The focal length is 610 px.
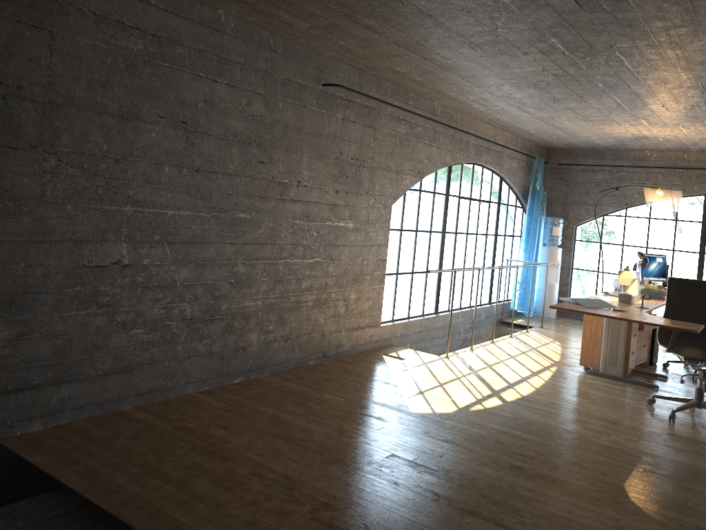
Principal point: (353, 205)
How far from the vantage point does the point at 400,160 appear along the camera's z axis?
5931 millimetres

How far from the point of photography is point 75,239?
3285 mm

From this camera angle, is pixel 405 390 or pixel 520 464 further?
pixel 405 390

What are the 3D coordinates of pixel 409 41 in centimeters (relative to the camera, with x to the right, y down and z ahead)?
(39, -115, 426)

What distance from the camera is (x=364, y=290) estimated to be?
5591 millimetres

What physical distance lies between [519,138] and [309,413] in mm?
5735

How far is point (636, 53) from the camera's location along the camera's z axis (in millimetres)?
4048

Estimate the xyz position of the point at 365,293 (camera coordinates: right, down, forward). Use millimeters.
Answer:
(111, 808, 5605)

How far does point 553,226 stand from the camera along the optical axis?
353 inches

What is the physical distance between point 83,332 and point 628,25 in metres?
3.54

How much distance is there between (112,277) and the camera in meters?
3.48

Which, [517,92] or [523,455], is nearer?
[523,455]

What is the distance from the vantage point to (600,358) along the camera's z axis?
561cm

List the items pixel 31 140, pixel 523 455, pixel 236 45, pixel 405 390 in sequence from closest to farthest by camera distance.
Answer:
pixel 31 140 < pixel 523 455 < pixel 236 45 < pixel 405 390

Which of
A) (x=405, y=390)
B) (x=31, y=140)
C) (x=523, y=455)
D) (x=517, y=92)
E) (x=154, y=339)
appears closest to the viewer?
(x=31, y=140)

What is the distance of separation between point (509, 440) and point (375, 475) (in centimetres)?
107

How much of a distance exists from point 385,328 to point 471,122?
2728 millimetres

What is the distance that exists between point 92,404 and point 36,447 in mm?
472

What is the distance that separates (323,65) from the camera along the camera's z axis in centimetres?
488

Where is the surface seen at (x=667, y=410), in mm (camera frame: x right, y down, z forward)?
(2412, 1569, 4673)

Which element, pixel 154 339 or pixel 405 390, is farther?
pixel 405 390

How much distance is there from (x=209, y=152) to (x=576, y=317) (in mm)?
6869

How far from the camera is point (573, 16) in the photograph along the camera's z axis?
345 cm
